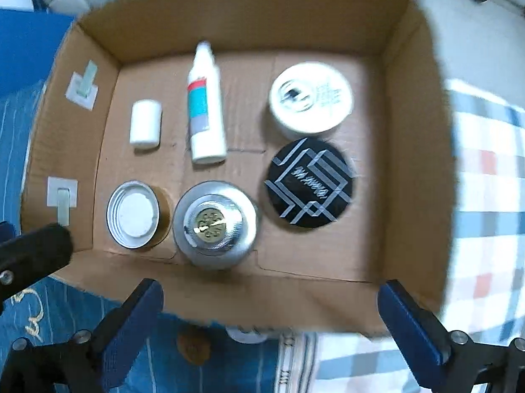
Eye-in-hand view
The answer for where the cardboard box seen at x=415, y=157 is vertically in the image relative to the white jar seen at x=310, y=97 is down.
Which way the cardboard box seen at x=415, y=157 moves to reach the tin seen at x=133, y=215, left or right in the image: left.
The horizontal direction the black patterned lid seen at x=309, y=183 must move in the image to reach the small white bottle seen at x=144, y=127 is left.
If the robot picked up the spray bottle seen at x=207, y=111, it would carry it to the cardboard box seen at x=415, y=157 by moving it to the right in the frame.
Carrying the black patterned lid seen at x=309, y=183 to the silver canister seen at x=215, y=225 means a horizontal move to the left in the frame.
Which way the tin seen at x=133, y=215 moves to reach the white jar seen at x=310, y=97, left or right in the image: right.
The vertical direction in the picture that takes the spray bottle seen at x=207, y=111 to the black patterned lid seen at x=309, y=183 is down.
